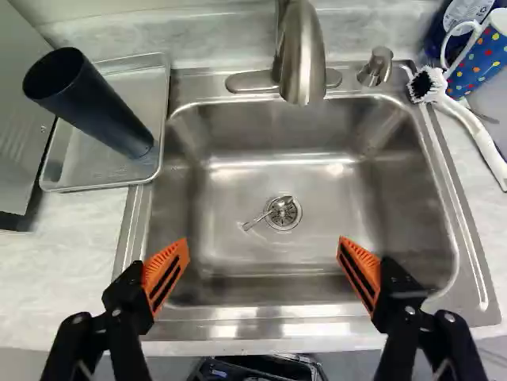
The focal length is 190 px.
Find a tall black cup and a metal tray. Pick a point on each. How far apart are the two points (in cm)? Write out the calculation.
Tall black cup: pixel (62, 81), depth ≈ 26.4 cm
Metal tray: pixel (80, 163), depth ≈ 37.8 cm
Gap in the image plane ≈ 12.5 cm
Depth gap = 37.8 - 26.4 = 11.4 cm
Total distance = √(gap in the image plane² + depth gap²) = √(12.5² + 11.4²) = 16.9 cm
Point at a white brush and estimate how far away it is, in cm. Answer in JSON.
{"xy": [426, 87], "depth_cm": 37.1}
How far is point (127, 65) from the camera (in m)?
0.441
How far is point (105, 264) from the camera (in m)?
0.323
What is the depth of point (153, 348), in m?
0.288
